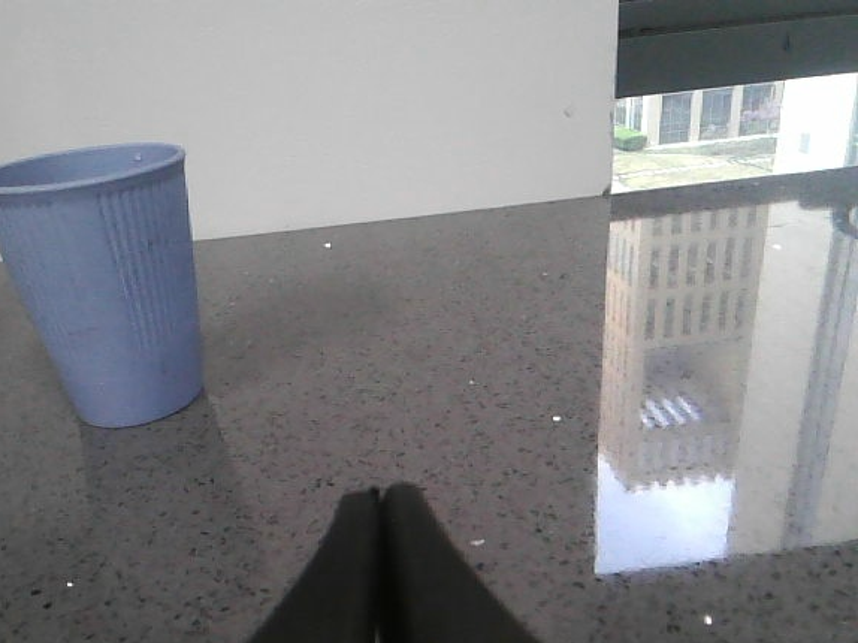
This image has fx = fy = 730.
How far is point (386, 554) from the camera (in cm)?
9.4
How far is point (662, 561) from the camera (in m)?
0.218
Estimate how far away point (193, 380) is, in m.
0.329
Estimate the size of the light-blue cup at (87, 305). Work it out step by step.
True size ≈ 12.5 cm
Edges: (75, 150), (98, 426)
Size in pixels = √((98 − 75)² + (426 − 150)²) = 277 px
